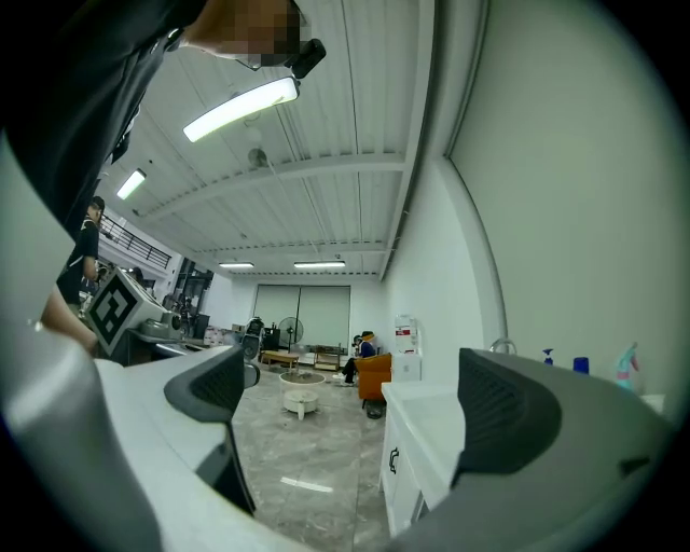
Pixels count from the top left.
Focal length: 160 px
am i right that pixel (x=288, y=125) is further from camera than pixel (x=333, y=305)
No.
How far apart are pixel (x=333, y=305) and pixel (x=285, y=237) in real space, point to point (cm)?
257
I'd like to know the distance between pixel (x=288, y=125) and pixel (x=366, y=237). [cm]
224
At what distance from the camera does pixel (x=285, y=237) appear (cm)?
316
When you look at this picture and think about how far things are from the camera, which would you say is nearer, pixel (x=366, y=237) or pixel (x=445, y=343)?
pixel (x=445, y=343)
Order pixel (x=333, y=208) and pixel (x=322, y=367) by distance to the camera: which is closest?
pixel (x=333, y=208)
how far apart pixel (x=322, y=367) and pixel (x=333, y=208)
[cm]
377
